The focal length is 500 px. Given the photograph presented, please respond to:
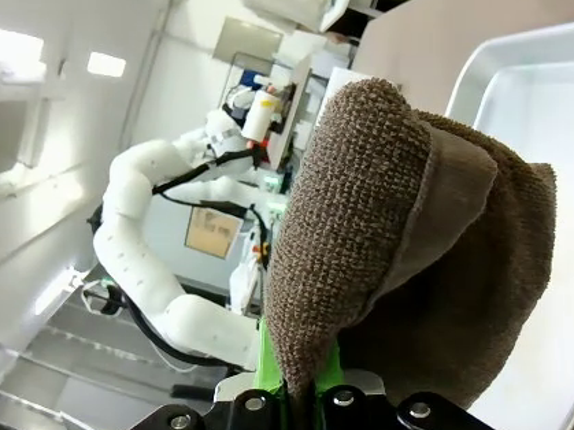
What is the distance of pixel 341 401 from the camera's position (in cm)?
10.3

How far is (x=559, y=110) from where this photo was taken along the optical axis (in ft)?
1.181

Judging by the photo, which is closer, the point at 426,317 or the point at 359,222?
the point at 359,222

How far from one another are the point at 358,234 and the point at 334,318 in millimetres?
20

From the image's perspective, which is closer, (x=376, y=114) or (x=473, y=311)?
(x=376, y=114)

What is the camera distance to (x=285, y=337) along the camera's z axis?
112 millimetres

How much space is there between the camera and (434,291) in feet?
0.454

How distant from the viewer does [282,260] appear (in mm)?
111

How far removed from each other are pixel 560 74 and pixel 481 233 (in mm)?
313

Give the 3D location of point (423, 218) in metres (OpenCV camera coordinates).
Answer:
(0.030, 0.001, 0.107)

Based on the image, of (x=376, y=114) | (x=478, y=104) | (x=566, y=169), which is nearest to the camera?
(x=376, y=114)

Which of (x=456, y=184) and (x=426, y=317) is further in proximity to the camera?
(x=426, y=317)

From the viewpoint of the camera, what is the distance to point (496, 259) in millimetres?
133

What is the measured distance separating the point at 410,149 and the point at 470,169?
19 millimetres

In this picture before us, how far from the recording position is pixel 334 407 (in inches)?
3.94

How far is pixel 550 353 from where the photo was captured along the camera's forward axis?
0.298 m

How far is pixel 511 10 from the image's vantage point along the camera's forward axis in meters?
0.513

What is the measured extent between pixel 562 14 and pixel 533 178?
35.4 cm

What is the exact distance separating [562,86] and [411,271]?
338 millimetres

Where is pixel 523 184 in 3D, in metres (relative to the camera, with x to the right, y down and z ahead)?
(0.065, -0.008, 0.128)

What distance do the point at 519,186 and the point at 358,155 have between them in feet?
0.188

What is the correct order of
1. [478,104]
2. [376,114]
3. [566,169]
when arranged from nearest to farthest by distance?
[376,114]
[566,169]
[478,104]

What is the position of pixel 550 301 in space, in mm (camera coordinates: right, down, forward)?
(186, 62, 317)
